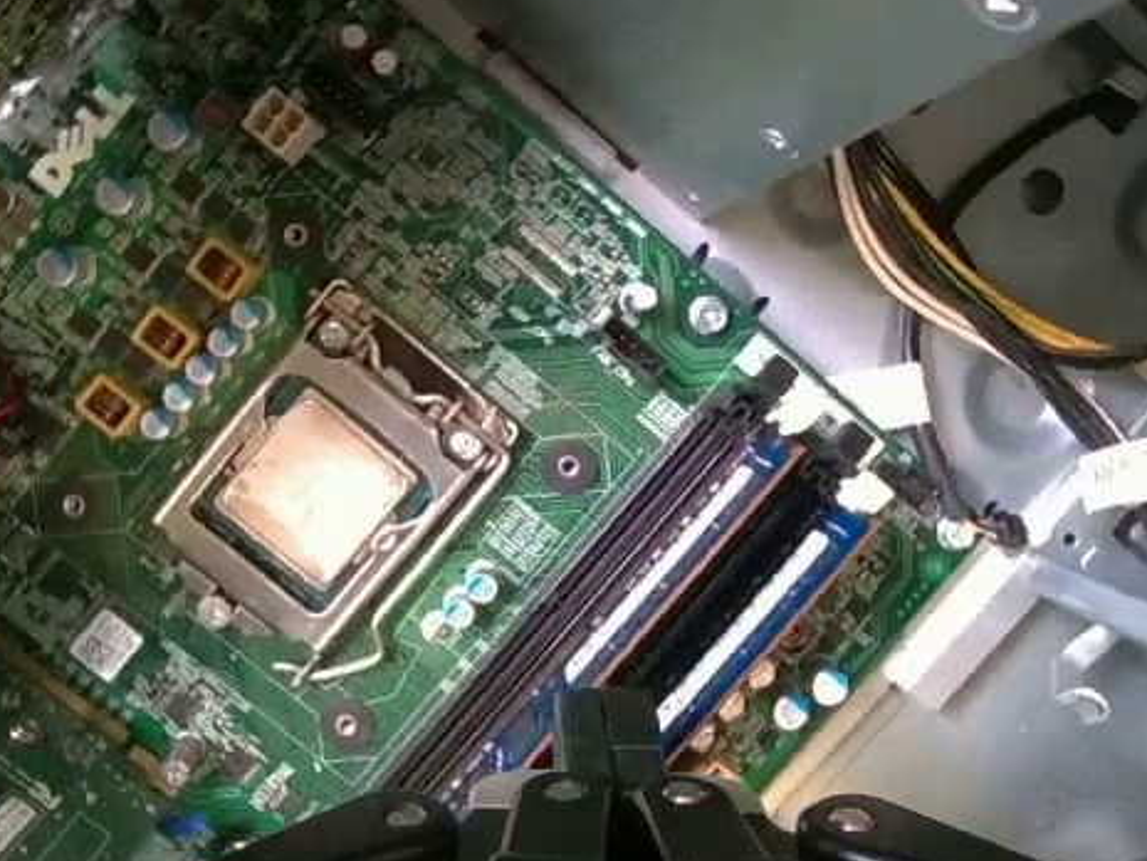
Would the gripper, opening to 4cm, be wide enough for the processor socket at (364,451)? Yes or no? no
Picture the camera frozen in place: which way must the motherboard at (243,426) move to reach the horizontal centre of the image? right
